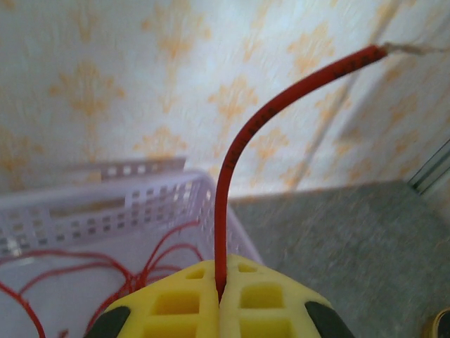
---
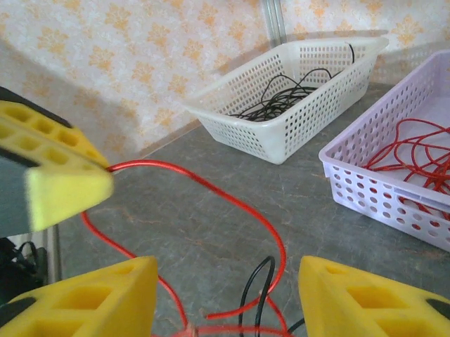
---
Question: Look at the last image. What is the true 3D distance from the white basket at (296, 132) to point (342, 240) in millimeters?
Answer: 186mm

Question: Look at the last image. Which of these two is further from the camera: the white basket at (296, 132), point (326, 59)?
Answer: point (326, 59)

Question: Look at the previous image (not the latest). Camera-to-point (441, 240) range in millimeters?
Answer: 462mm

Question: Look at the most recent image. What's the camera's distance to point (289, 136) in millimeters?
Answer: 429mm

